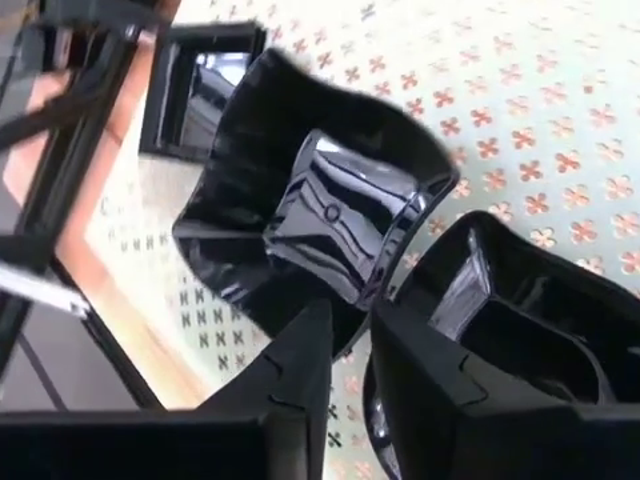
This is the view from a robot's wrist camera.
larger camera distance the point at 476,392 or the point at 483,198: point at 483,198
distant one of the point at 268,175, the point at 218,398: point at 268,175
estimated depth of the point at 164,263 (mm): 458
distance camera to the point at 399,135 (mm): 129
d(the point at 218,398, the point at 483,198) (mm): 119
